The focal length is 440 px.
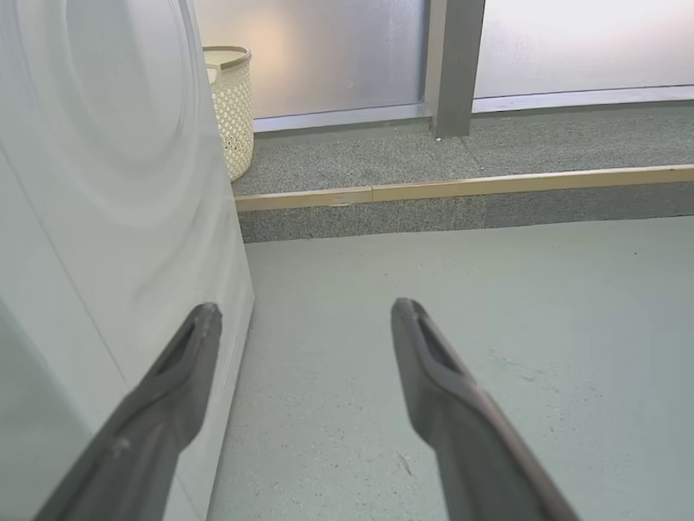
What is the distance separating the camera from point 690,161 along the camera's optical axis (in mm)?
1013

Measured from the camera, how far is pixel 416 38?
42.06 inches

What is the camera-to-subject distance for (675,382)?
27.41 inches

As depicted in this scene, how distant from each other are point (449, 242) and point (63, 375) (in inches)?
34.63

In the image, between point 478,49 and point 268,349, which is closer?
point 268,349

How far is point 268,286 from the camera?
91.5cm

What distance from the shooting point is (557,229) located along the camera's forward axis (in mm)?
1056

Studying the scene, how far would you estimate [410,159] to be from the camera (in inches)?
41.60

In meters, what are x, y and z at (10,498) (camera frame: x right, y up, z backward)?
(-0.292, -0.208, -0.343)

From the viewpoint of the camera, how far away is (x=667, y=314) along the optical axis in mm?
819

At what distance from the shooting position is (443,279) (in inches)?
36.26

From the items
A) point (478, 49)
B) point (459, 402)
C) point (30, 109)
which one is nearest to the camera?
point (459, 402)

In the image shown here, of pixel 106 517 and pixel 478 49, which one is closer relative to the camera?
pixel 106 517

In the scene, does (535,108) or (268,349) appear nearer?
(268,349)

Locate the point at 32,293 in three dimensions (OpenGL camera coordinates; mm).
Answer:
(-191, -20, -242)

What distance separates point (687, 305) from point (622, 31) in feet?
2.254

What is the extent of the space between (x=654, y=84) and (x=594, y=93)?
16.1 centimetres

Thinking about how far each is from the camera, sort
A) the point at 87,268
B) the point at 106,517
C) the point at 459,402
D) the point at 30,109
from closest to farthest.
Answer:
the point at 106,517 → the point at 459,402 → the point at 30,109 → the point at 87,268

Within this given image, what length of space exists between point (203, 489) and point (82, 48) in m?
0.496

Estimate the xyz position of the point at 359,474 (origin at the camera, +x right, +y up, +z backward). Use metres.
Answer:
(0.016, -0.282, -0.575)

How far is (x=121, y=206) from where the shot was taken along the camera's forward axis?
347 mm

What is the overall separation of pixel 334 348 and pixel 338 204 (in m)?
0.377

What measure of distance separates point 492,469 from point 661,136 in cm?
131.4
